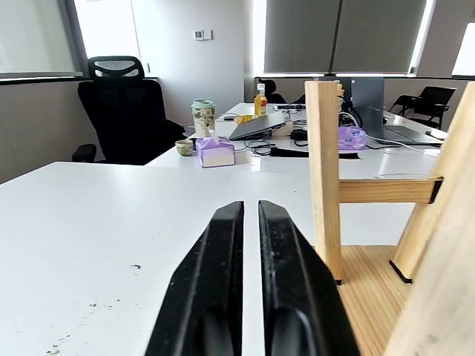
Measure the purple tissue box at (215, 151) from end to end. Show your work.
Real size: about 10.2 cm
Opposite edges: (197, 153), (233, 150)
Apparent size = sqrt((233 - 197)^2 + (153 - 150)^2) = 36 px
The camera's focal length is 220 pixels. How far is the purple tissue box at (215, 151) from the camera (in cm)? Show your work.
Distance from the camera = focal length * real size / apparent size = 220 * 10.2 / 36 = 62.3 cm
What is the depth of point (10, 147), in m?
1.034
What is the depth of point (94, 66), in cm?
136.3
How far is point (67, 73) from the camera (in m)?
1.428
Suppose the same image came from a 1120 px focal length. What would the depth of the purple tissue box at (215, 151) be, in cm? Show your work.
Distance from the camera = focal length * real size / apparent size = 1120 * 10.2 / 36 = 317.3 cm
